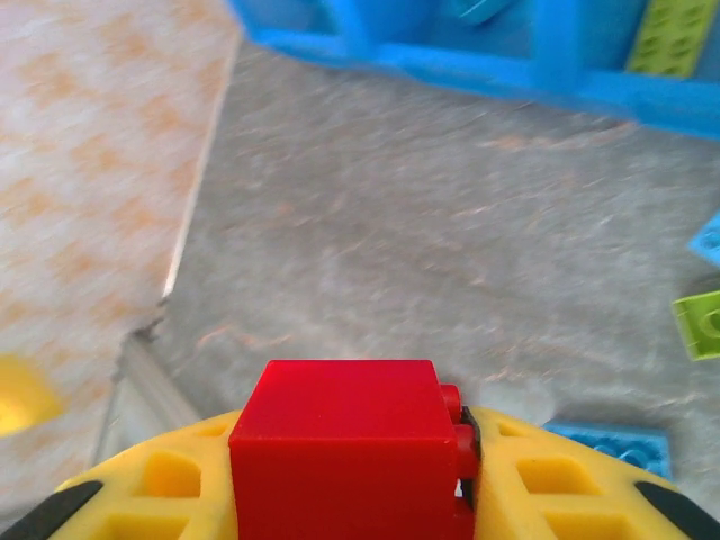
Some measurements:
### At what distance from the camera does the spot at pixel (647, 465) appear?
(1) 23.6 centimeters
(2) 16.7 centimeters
1

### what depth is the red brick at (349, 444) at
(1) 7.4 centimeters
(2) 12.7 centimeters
1

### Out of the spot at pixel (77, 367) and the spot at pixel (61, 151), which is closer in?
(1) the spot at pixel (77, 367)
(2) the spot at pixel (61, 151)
2

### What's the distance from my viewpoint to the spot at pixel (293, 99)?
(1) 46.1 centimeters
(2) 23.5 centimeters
1

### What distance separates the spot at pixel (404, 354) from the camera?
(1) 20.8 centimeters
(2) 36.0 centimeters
2

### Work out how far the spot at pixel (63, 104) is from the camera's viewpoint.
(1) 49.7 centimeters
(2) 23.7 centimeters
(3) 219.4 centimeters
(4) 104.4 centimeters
1

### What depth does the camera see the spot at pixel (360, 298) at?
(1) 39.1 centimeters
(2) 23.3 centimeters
1

